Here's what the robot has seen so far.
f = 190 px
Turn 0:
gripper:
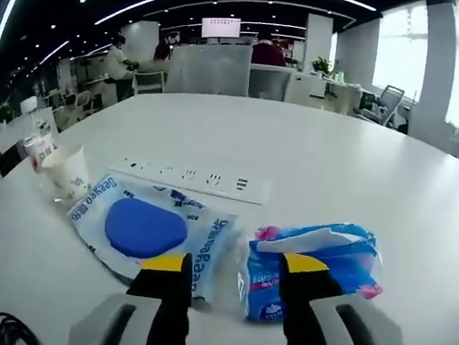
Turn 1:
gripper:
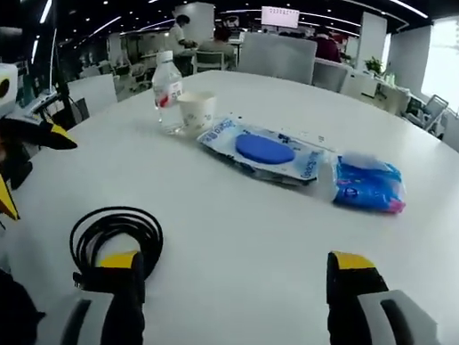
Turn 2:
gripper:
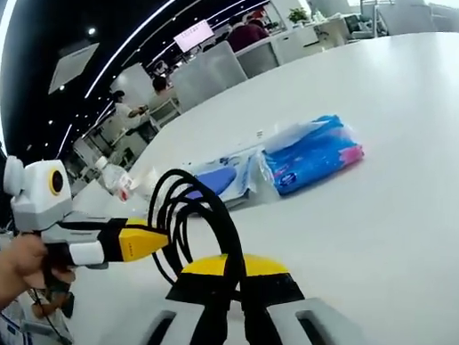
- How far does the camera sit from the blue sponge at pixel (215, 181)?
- Approximately 35 centimeters.
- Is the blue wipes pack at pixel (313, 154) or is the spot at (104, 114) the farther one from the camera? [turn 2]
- The spot at (104, 114).
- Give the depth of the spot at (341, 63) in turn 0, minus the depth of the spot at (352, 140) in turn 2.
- 372 centimeters.
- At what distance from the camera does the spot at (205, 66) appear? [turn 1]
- Approximately 257 centimeters.
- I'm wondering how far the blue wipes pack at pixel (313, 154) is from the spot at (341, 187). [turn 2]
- Approximately 6 centimeters.
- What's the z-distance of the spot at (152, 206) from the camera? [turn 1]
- Approximately 24 centimeters.
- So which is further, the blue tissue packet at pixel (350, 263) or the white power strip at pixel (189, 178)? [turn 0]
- The white power strip.
